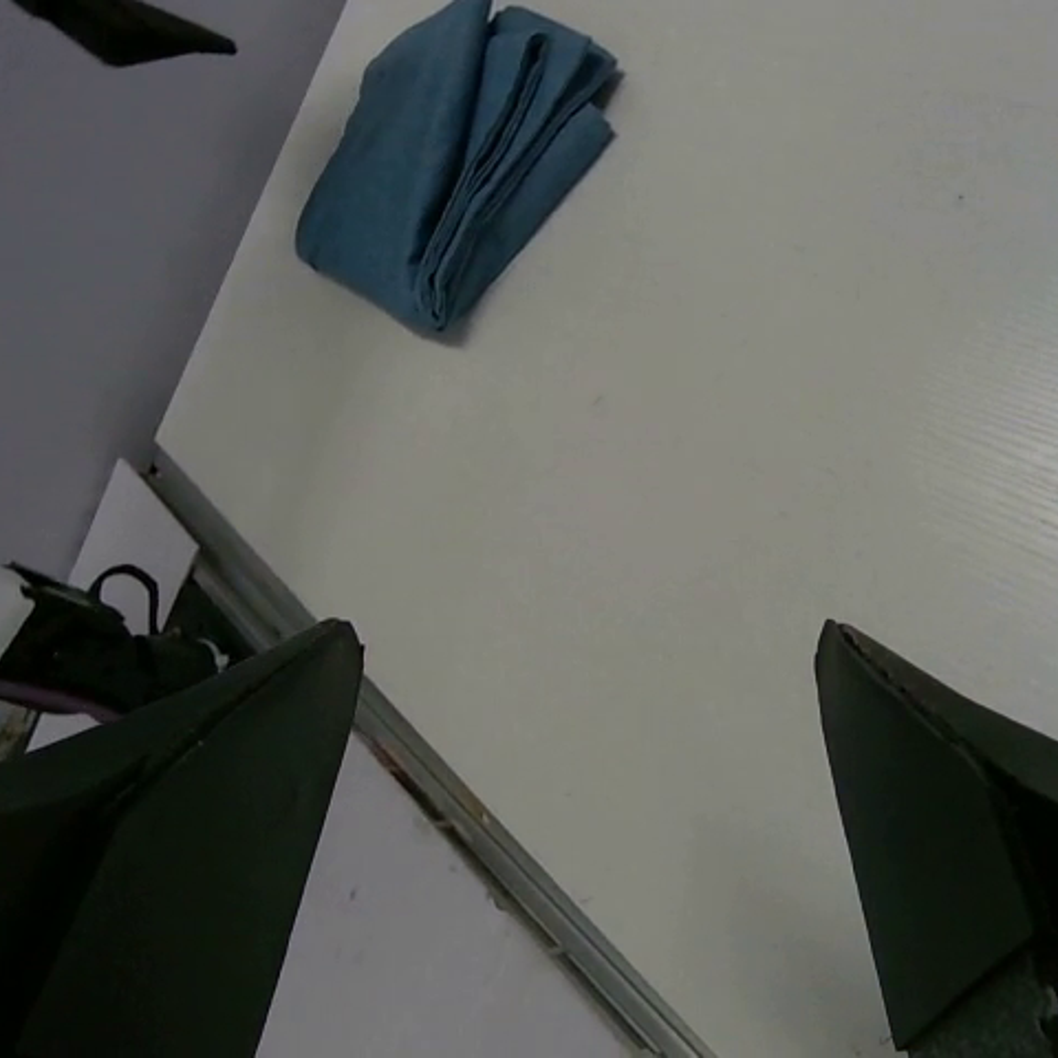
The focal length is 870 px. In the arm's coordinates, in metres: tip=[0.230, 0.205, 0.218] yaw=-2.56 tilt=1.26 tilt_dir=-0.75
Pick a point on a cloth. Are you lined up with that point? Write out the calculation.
Cloth: at (474, 131)
Going straight down, the gripper lands at: (944, 723)
Offset right in the picture ≈ -0.226 m
Offset up in the picture ≈ 0.350 m
Picture right, in the arm's axes = (cos(yaw), sin(yaw)) = (cos(-2.56), sin(-2.56)) = (-0.836, -0.549)
Picture up, in the arm's axes = (-sin(yaw), cos(yaw)) = (0.549, -0.836)
Move = offset right × picture right + offset up × picture up = -0.226 × (-0.836, -0.549) + 0.350 × (0.549, -0.836) = (0.381, -0.169) m
Target = tip + move = (0.230, 0.205) + (0.381, -0.169) = (0.611, 0.036) m
Distance to move = √(0.381² + (-0.169)²) = 0.417 m
Lined up (within 0.02 m)? 0.417 ≥ 0.02, so no
